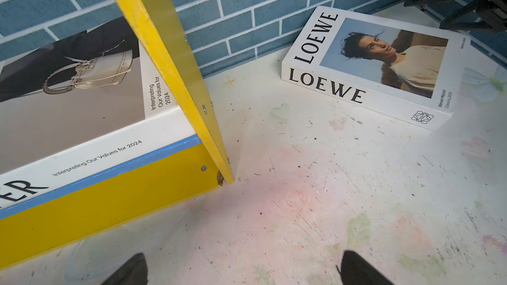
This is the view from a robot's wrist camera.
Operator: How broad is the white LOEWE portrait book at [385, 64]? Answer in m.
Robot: about 0.178 meters
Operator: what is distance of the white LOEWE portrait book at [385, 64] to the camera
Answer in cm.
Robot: about 34.4 centimeters
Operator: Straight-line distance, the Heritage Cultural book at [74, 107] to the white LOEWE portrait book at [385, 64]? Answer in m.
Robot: about 0.449 meters
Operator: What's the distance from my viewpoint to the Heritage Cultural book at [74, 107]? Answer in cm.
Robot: about 19.2 centimeters
